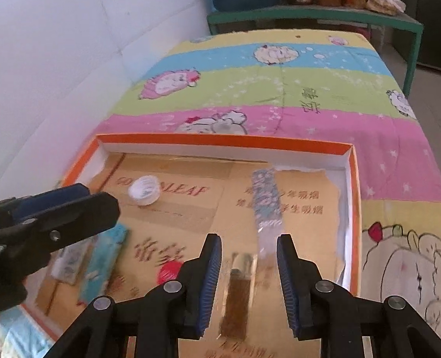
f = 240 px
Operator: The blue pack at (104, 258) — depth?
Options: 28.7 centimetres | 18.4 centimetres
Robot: 18.4 centimetres
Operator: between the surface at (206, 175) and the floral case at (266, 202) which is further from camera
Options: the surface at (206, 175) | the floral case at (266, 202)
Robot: the surface at (206, 175)
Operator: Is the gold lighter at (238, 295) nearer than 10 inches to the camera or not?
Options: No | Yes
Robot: Yes
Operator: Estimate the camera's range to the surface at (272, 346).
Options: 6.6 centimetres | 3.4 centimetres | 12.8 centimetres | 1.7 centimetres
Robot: 12.8 centimetres
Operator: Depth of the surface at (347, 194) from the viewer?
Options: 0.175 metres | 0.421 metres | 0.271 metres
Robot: 0.175 metres
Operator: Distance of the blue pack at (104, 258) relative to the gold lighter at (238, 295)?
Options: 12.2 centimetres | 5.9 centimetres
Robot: 12.2 centimetres
